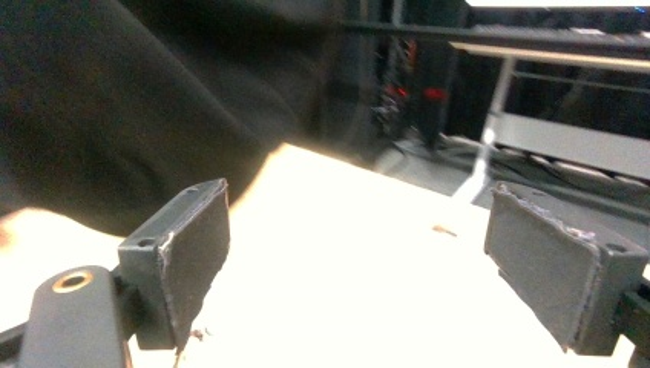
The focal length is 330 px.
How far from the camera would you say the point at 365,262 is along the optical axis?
43.7 centimetres

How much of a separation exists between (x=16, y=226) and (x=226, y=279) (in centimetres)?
32.8

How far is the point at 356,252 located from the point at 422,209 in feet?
0.512

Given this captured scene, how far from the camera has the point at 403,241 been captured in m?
0.473

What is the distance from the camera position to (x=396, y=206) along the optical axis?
1.803 feet

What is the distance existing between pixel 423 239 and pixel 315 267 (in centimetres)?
16.4

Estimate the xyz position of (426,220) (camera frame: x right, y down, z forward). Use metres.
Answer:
(0.161, 0.055, 0.517)

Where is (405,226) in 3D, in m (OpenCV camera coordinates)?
(0.124, 0.062, 0.504)

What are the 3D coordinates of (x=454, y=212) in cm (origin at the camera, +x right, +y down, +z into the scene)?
(21.1, 4.4, 53.6)

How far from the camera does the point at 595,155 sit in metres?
1.441

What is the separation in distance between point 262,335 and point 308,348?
49 millimetres

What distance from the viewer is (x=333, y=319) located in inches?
14.14

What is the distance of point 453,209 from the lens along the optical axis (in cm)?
54.4

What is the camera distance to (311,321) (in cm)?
35.7

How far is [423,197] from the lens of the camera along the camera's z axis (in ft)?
1.883

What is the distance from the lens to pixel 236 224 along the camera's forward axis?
0.504 meters
